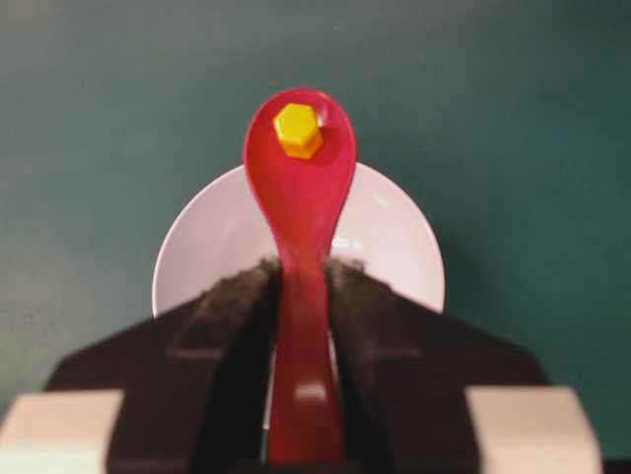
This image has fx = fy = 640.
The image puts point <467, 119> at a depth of 43.5 centimetres.
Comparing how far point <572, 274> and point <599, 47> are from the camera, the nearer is point <572, 274>.
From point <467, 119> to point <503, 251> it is 9.8 centimetres.
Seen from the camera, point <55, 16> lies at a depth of 50.2 centimetres.
